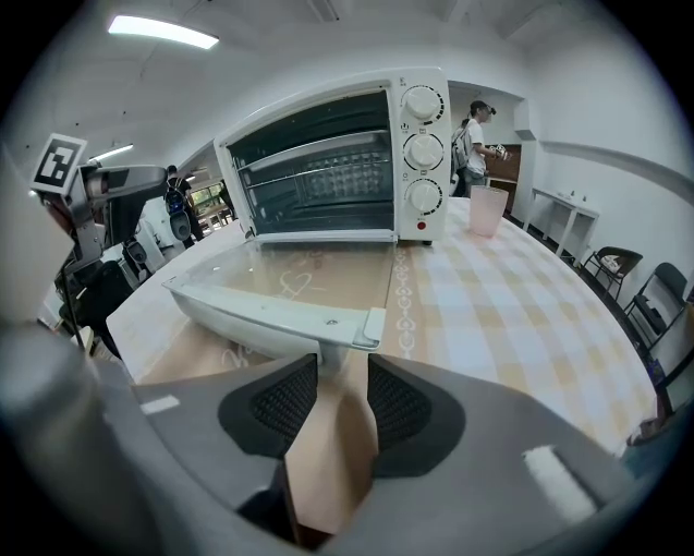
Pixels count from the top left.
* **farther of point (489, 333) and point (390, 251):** Point (390, 251).
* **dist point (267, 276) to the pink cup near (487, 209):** 43.7 cm.
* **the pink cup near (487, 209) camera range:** 25.3 cm.
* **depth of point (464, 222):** 35.6 cm.
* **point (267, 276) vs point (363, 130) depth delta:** 7.6 cm.
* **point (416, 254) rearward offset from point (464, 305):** 10.0 cm.
